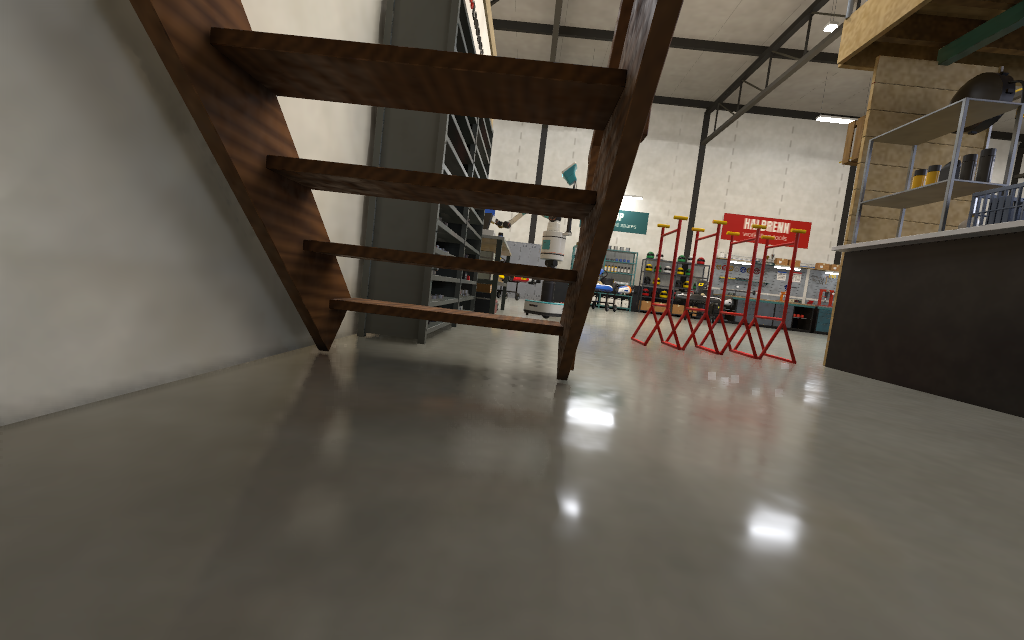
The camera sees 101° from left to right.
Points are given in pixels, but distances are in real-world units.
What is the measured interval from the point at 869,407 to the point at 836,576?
1633mm

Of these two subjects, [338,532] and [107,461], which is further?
[107,461]

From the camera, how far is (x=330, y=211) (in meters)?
1.740

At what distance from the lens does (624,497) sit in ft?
2.321

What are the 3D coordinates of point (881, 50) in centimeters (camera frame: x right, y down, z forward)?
(284.8, -207.7, 329.2)

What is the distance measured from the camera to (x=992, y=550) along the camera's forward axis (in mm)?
673

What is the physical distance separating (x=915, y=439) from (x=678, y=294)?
9.751 metres

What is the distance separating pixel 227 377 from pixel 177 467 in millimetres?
561

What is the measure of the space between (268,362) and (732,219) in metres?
15.165

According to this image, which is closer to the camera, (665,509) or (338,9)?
(665,509)

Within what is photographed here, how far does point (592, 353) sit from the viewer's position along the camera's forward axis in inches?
97.26

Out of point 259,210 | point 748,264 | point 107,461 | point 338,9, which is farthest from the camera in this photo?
point 748,264

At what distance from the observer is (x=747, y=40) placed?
33.605 ft

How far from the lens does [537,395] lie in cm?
132.8

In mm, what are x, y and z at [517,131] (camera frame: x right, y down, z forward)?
(179, -6124, 13878)

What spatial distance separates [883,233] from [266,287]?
4080 millimetres

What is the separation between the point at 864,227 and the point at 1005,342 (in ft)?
4.669

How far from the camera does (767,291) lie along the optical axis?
13959mm

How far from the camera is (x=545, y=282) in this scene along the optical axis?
5279mm

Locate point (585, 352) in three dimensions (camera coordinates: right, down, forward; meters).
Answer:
(0.426, 0.189, 2.478)

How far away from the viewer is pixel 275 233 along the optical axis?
3.892 feet

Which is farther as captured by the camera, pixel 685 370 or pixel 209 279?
pixel 685 370

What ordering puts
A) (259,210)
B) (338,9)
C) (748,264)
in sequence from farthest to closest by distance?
1. (748,264)
2. (338,9)
3. (259,210)
